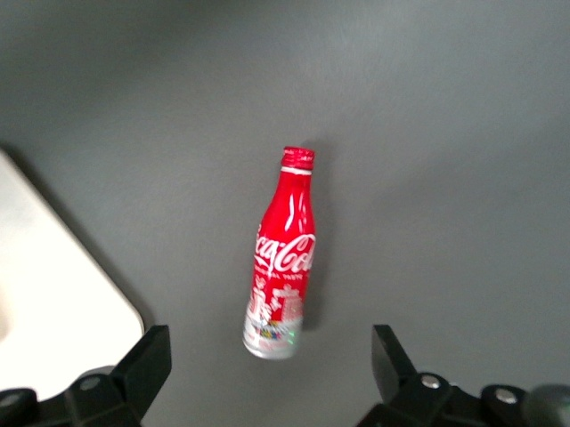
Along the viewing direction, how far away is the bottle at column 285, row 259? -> 273 mm
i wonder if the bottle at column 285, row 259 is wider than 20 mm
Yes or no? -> yes
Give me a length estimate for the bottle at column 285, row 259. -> 179 mm
